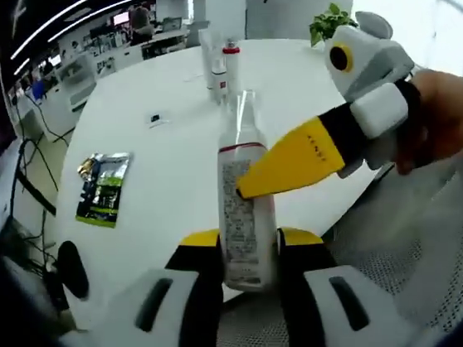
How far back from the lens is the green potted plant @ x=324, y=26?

731mm.

